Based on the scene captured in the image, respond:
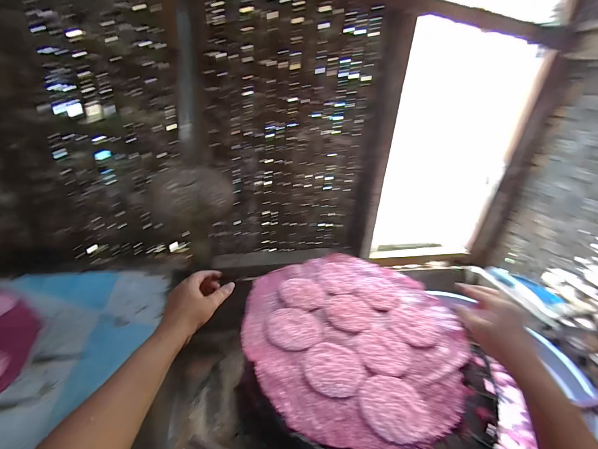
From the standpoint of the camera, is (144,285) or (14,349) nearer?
(14,349)

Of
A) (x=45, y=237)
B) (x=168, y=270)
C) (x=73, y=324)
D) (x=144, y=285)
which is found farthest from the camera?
(x=45, y=237)

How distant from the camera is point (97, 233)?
80.2 cm

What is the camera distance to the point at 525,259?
97.0 centimetres

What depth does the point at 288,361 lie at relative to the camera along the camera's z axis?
1.241 feet

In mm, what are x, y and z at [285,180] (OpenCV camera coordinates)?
(-44, -136, 871)

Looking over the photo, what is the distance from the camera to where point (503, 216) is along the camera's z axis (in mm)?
1029

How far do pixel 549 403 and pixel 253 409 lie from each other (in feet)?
1.159

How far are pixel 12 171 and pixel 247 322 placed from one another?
701mm

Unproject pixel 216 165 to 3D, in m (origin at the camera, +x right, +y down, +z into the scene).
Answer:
(-0.224, -0.160, 0.757)

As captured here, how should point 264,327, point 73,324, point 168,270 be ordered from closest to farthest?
point 264,327 → point 73,324 → point 168,270

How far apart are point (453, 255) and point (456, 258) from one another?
16 millimetres

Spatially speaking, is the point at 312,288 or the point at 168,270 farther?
the point at 168,270

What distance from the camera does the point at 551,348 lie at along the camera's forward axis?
646 mm

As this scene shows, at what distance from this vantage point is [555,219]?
0.891 meters

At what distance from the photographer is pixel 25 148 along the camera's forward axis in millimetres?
661

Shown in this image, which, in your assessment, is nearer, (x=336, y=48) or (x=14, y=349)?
(x=14, y=349)

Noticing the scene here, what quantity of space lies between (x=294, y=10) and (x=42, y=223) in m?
0.845

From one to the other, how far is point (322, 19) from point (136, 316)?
79.2 cm

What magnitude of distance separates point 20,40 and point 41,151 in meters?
0.237

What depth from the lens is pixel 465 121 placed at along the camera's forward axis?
1.017 metres

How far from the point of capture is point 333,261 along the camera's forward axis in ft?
1.960

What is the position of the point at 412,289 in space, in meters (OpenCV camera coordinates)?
(0.223, 0.127, 0.547)
